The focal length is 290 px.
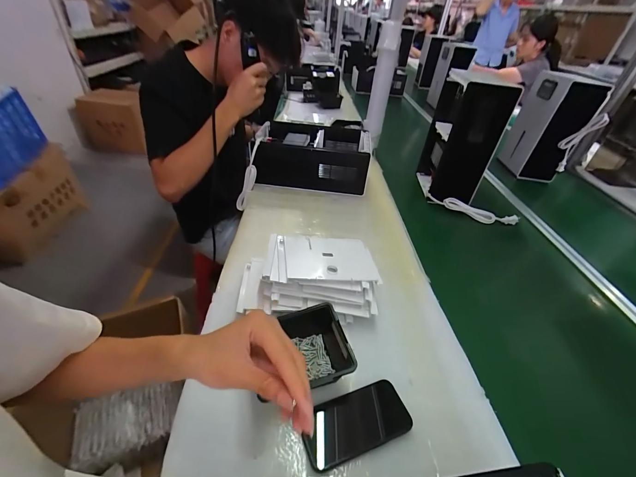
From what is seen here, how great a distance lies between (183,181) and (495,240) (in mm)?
899

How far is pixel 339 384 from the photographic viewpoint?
17.42 inches

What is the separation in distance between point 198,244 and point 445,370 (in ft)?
2.90

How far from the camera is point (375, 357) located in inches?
19.12

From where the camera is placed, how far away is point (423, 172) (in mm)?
1078

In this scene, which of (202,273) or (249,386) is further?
(202,273)

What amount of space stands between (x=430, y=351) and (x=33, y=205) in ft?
6.57

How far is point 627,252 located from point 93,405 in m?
1.83

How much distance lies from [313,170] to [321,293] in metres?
0.44

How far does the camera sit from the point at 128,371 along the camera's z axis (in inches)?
12.40

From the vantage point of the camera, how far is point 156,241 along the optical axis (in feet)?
7.09

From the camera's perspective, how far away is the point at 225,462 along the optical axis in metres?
0.36

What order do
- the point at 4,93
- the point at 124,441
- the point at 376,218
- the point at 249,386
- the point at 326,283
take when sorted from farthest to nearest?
1. the point at 4,93
2. the point at 124,441
3. the point at 376,218
4. the point at 326,283
5. the point at 249,386

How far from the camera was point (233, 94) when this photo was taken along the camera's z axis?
693 millimetres

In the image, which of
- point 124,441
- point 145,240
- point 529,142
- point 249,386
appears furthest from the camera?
point 145,240

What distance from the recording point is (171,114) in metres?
0.71

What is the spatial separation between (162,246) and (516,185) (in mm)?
2174

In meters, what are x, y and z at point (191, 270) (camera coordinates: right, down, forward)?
(-0.881, 0.224, 2.057)

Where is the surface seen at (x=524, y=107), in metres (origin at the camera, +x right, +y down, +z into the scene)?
(0.851, -0.541, 1.218)

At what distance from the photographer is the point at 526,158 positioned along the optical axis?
1.14 m

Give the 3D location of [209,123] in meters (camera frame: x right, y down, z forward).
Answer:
(-0.248, -0.263, 0.675)

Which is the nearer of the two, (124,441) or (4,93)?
(124,441)
